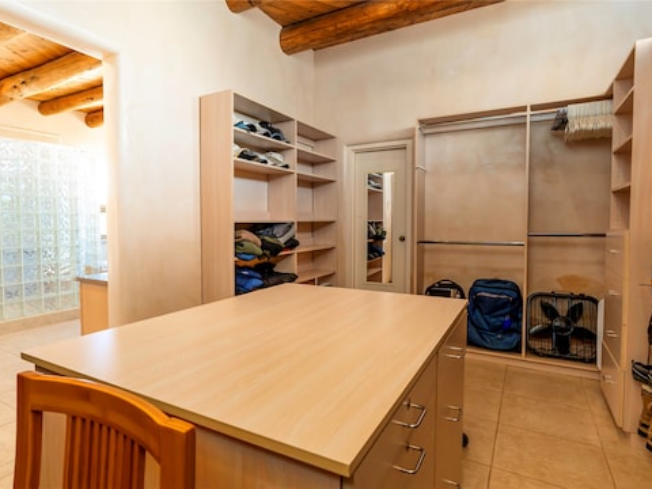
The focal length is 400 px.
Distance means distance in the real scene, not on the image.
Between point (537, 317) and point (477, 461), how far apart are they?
6.39ft

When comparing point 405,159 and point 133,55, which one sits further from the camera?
point 405,159

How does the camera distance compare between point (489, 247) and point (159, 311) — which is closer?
point (159, 311)

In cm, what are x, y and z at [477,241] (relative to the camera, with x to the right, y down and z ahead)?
(137, -3, 383)

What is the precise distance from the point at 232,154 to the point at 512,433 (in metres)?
2.39

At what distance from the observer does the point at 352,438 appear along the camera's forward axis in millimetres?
661

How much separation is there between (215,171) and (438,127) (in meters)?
2.19

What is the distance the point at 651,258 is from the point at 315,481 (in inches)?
90.2

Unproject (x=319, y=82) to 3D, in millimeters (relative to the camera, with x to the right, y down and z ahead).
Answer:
(-85, -1782, 4371)

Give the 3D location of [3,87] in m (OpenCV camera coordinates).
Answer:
(-3.33, -1.62, 3.76)

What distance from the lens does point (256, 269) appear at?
3148mm

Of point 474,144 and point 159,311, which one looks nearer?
point 159,311

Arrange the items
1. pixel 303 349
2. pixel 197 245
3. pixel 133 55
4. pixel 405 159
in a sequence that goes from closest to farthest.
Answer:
pixel 303 349, pixel 133 55, pixel 197 245, pixel 405 159

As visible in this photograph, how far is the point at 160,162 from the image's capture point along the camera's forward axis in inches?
97.4

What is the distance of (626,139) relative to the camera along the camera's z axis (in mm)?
2555

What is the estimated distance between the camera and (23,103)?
4.45m

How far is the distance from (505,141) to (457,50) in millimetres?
935

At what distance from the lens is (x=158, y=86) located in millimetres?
2464

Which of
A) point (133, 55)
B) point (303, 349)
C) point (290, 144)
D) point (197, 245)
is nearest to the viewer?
point (303, 349)

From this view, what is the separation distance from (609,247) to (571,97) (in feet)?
4.46

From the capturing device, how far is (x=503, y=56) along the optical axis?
3.60 m

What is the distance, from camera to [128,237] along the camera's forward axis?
226cm

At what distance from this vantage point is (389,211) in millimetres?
4176
